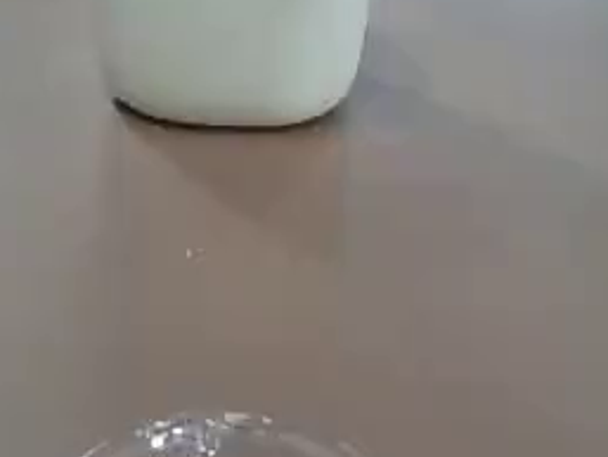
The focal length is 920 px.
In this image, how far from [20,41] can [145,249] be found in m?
0.223

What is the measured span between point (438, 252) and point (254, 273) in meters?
0.072

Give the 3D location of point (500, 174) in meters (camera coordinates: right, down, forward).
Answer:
(0.086, -0.023, 0.407)

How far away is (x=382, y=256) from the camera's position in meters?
0.342

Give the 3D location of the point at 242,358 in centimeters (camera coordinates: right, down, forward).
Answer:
(-1.9, 4.1, 28.4)

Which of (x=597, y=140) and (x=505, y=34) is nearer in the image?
(x=597, y=140)

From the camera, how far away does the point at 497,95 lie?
1.586ft

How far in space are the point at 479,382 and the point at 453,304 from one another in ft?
0.139

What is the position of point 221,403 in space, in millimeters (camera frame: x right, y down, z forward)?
(-24, 52, 265)

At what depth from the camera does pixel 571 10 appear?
0.622m

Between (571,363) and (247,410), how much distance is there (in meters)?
0.108

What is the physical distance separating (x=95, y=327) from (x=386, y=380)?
9.4 centimetres

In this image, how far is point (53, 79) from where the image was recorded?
0.462 metres

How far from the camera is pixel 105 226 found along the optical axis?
0.346 m

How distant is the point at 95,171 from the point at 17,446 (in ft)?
0.531

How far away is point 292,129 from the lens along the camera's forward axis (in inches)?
16.97

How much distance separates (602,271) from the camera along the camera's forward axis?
34.4 cm

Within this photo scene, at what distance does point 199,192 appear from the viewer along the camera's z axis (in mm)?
374

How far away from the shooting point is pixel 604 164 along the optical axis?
0.422 m
